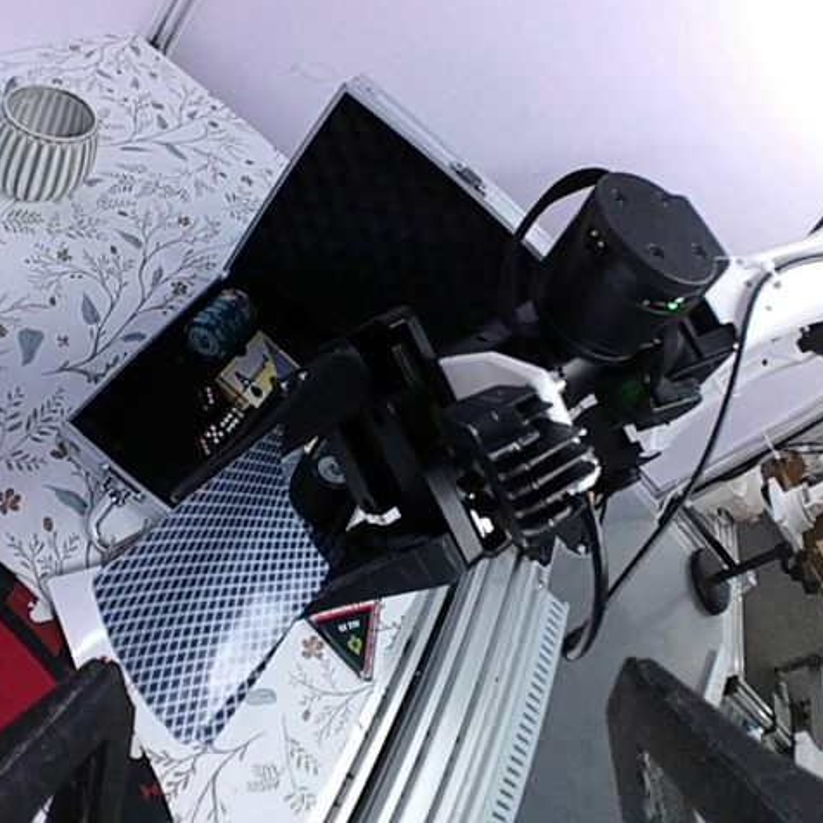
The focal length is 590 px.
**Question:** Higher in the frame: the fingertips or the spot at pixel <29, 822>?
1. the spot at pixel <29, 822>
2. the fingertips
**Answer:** 2

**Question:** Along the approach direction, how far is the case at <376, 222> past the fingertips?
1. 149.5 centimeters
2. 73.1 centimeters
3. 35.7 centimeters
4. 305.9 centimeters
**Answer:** 3

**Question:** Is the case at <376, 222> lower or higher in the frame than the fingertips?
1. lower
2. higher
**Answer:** 2

